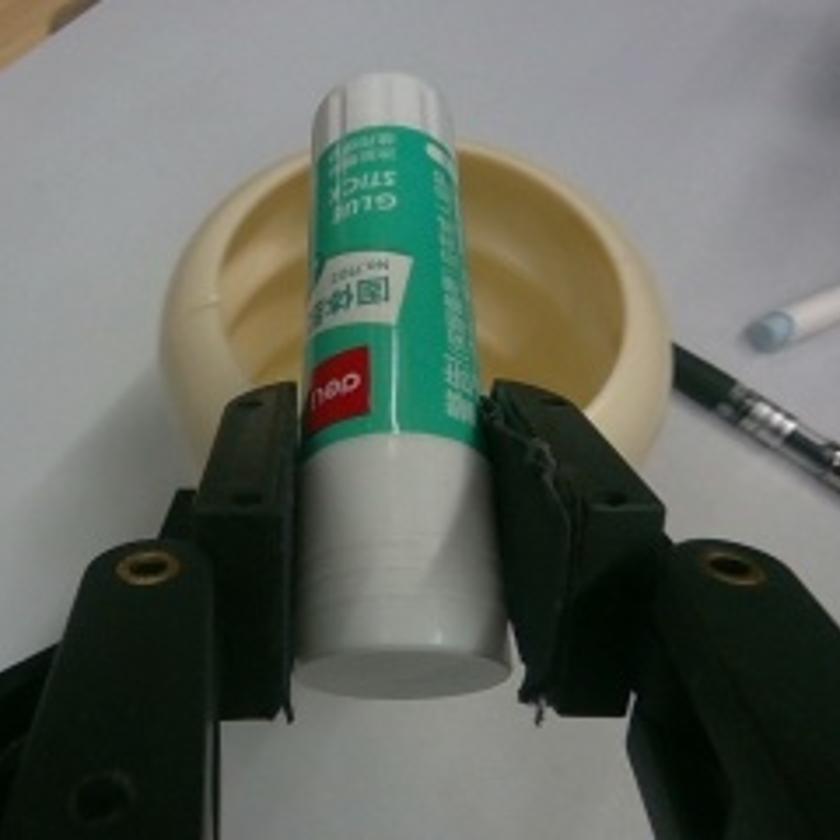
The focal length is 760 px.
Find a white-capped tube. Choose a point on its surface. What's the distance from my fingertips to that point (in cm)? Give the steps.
Where the fingertips would meet: at (387, 471), depth: about 11.4 cm
White-capped tube: at (400, 621), depth: about 7.4 cm
Forward = object depth - fingertip depth = 7.4 - 11.4 = -4.0 cm
Right of the fingertips: about -0.2 cm
Down from the fingertips: about 1.2 cm
Total distance = sqrt(forward^2 + right^2 + down^2) = sqrt((-4.0)^2 + (-0.2)^2 + 1.2^2) = 4.2 cm
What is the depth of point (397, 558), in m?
0.08
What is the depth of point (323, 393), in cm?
8.8
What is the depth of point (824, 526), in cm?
22.8
